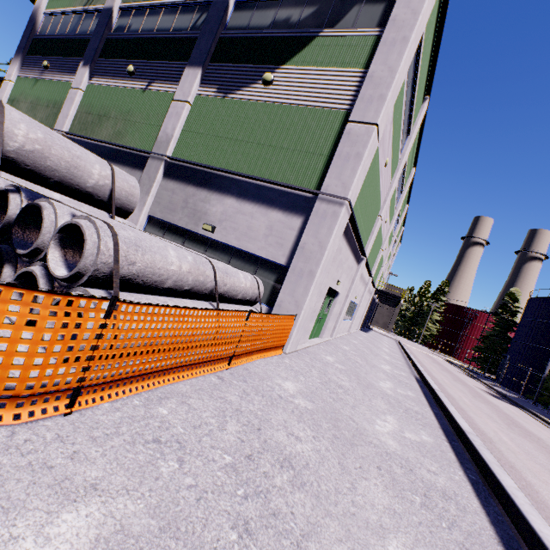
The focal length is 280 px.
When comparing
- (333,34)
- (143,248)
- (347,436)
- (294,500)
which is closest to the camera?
(294,500)

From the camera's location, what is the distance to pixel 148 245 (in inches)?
180

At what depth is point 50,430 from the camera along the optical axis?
2.52 m

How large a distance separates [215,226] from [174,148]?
4.46 metres

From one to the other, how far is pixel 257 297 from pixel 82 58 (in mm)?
17522

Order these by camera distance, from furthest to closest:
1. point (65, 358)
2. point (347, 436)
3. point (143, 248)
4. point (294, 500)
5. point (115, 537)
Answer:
point (347, 436), point (143, 248), point (65, 358), point (294, 500), point (115, 537)

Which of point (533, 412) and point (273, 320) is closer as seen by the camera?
point (273, 320)

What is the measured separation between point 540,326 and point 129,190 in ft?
146

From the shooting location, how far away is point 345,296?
15.6m

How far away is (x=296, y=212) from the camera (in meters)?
9.23

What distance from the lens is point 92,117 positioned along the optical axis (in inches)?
566

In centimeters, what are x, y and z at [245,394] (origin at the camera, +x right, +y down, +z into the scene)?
(-51, 206, 477)

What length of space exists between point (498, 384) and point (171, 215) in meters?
39.9

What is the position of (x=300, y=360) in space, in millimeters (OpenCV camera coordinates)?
(773, 2607, 8383)

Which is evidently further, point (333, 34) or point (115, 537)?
point (333, 34)

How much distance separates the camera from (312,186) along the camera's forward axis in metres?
9.16

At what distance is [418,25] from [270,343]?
10698 millimetres

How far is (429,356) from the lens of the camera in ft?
125

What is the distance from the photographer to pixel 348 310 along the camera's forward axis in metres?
20.0

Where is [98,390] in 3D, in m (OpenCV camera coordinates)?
(-1.94, 1.27, 3.02)

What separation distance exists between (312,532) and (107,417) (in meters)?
2.46

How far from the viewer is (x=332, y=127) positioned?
9227 mm

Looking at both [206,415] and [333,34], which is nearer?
[206,415]
